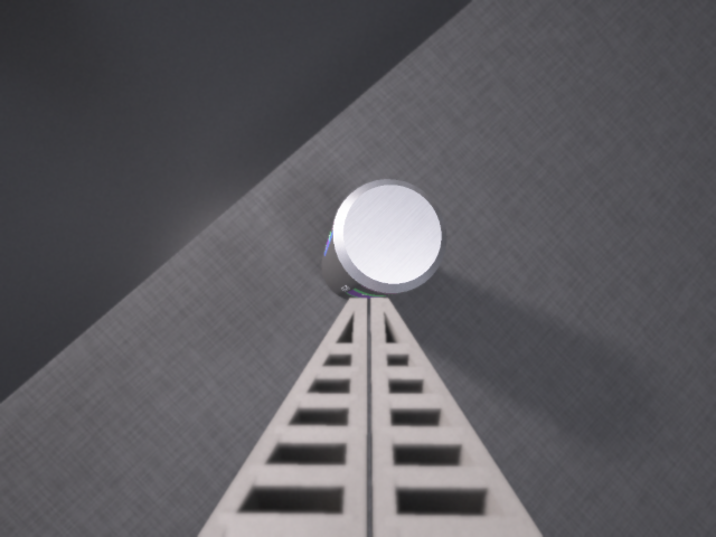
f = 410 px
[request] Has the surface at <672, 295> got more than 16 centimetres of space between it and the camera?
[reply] Yes
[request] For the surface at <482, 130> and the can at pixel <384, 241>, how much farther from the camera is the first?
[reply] 15.9 centimetres
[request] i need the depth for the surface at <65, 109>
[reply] 108.1 centimetres
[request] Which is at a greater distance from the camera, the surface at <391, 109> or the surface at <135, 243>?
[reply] The surface at <135, 243>
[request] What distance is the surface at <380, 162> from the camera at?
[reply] 32.8 centimetres
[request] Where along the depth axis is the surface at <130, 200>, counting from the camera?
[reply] 107.7 centimetres
